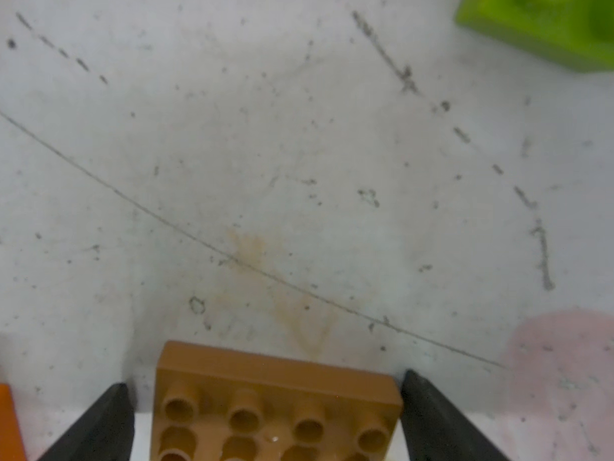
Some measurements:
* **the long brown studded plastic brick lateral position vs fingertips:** 0.7 centimeters to the right
